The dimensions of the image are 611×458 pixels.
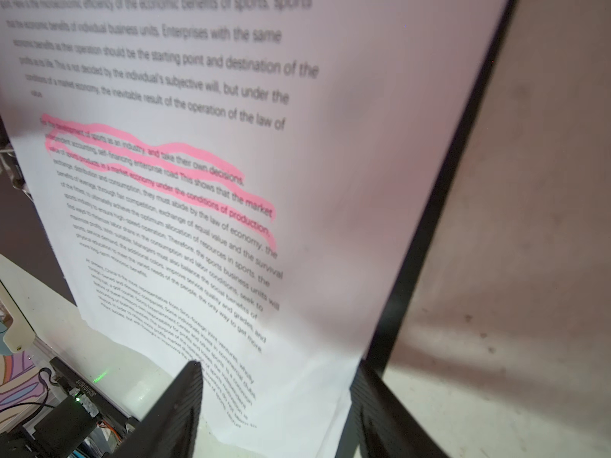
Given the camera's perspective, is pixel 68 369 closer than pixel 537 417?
No

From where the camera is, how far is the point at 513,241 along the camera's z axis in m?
0.07

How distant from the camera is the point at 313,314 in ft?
0.33

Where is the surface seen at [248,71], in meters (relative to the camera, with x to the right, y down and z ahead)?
(-0.016, -0.041, 0.070)

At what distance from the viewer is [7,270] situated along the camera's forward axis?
29.6 cm

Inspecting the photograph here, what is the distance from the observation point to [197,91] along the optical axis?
0.08 metres

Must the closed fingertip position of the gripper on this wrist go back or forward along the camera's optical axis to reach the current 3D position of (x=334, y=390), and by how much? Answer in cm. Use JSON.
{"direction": "forward", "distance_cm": 2.3}

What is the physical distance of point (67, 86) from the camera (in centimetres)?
9.6

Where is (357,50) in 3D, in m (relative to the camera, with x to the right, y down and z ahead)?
(0.011, -0.038, 0.061)

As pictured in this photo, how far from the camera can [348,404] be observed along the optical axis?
117mm

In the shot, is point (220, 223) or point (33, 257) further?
point (33, 257)

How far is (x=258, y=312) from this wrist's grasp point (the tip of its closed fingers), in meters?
0.03

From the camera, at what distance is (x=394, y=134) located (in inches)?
2.62

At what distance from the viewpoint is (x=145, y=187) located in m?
0.10

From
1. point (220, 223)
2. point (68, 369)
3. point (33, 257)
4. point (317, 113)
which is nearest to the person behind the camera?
point (317, 113)

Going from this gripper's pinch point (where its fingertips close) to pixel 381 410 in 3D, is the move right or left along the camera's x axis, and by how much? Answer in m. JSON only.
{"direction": "right", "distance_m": 0.033}

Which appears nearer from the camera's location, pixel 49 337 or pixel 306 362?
pixel 306 362

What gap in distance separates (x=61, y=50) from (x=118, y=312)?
0.16 m

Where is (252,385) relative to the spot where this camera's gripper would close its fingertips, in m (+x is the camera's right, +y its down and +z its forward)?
(-0.017, 0.033, 0.048)

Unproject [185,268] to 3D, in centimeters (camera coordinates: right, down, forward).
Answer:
(-6.0, 1.9, 12.1)

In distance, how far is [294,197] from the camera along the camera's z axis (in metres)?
0.08

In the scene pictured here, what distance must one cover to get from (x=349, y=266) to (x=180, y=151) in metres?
0.07

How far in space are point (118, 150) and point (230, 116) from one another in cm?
6.2

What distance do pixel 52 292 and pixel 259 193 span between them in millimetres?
310

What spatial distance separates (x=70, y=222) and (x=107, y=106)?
0.10 meters

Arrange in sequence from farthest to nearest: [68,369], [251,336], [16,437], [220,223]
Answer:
[68,369]
[16,437]
[251,336]
[220,223]

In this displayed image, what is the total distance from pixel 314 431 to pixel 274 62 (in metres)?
0.16
